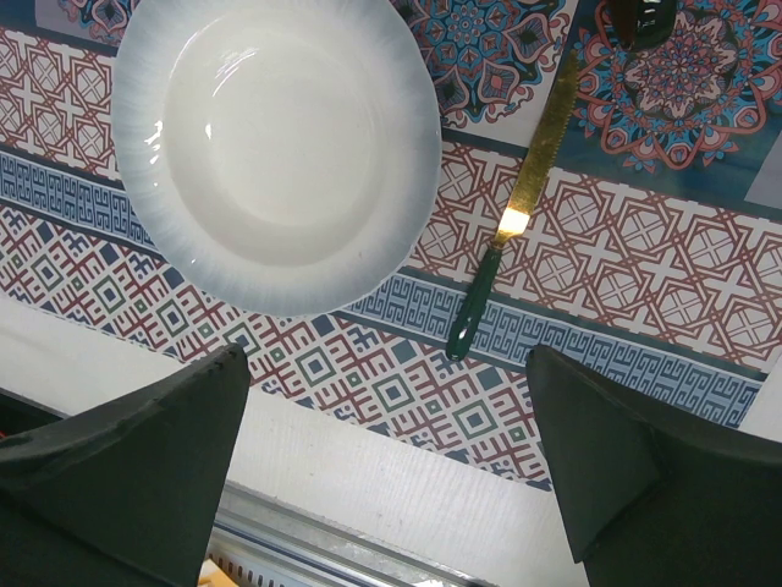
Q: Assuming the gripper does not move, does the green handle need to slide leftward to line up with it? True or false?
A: true
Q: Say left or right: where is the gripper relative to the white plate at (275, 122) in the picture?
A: right
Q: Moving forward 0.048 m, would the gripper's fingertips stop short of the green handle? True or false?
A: true
